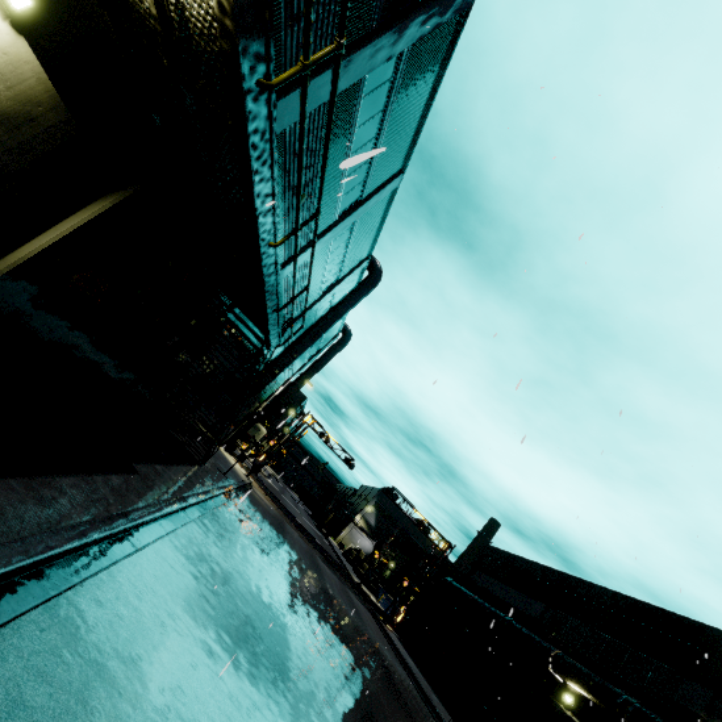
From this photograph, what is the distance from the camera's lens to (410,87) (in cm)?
1310

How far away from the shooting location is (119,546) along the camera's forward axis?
7.45 metres

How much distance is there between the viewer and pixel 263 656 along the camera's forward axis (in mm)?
9304

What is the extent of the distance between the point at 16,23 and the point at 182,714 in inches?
337

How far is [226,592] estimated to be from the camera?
414 inches

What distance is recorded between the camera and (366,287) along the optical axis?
88.9 feet

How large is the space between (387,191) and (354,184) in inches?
118

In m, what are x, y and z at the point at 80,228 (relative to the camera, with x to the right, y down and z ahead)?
(-4.94, -2.36, 7.28)

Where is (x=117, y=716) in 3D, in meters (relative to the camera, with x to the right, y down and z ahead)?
(-2.58, 3.75, 4.62)

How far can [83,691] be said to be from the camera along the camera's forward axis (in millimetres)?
4488

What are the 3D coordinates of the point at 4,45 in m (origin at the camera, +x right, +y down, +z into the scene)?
(-4.13, -3.67, 4.67)

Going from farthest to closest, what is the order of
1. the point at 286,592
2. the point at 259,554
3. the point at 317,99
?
1. the point at 259,554
2. the point at 286,592
3. the point at 317,99

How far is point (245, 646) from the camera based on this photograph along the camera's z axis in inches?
351

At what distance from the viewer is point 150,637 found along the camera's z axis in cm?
628

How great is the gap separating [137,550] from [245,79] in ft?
26.5

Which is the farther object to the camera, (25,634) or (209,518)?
(209,518)

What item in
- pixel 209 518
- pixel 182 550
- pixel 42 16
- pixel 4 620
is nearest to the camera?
pixel 4 620

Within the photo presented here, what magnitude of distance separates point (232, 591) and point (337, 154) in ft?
41.6

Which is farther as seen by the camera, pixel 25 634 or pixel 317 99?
pixel 317 99

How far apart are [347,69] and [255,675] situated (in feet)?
42.5

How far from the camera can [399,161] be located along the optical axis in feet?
57.2

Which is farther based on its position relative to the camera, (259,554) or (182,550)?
(259,554)

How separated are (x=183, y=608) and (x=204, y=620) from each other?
61 cm
